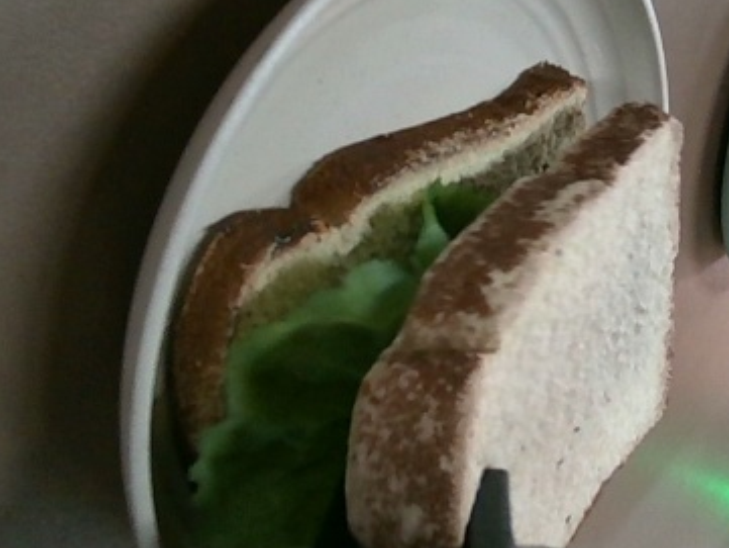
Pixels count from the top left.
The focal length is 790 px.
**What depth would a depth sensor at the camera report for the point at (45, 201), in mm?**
140

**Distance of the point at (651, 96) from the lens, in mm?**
240

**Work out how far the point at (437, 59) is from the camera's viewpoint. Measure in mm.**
187

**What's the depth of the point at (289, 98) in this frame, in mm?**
157

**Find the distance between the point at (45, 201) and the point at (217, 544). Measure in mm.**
72

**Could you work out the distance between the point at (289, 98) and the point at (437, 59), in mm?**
47

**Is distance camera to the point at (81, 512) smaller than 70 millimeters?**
Nope

